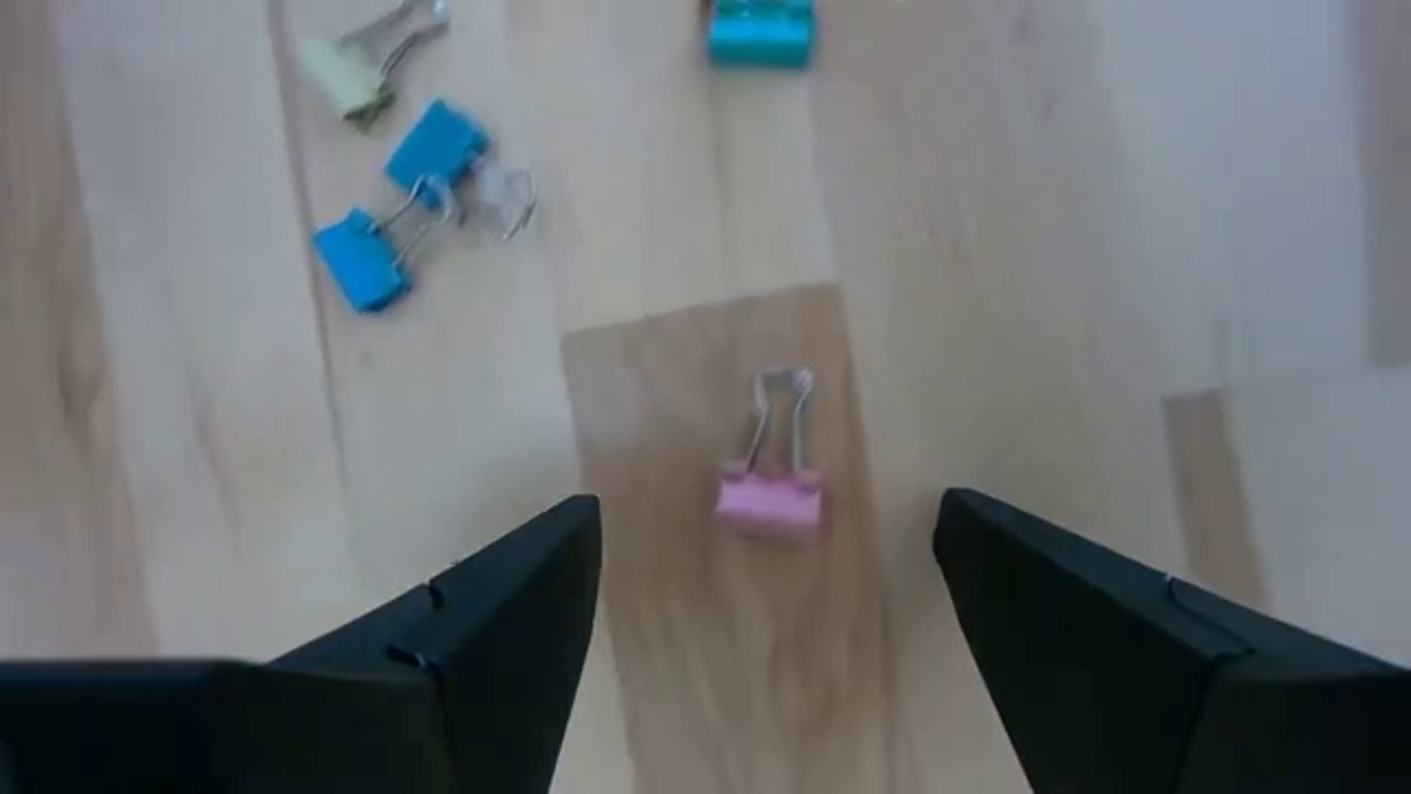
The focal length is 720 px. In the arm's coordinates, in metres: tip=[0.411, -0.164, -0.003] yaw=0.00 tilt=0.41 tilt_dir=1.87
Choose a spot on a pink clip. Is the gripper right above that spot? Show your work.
Pink clip: at (770, 495)
Going straight down, the gripper lands at: (776, 527)
Error right in the image ≈ -0.001 m
Error up in the image ≈ 0.005 m
Image right, in the arm's axes = (cos(yaw), sin(yaw)) = (cos(0.00), sin(0.00)) = (1.000, 0.000)
Image up, in the arm's axes = (-sin(yaw), cos(yaw)) = (0.000, 1.000)
Move = error right · image right + error up · image up = -0.001 · (1.000, 0.000) + 0.005 · (0.000, 1.000) = (-0.001, 0.005) m
Target = tip + move = (0.411, -0.164) + (-0.001, 0.005) = (0.410, -0.159) m
Distance to move = √((-0.001)² + 0.005²) = 0.005 m
Lined up (within 0.02 m)? 0.005 < 0.02, so yes
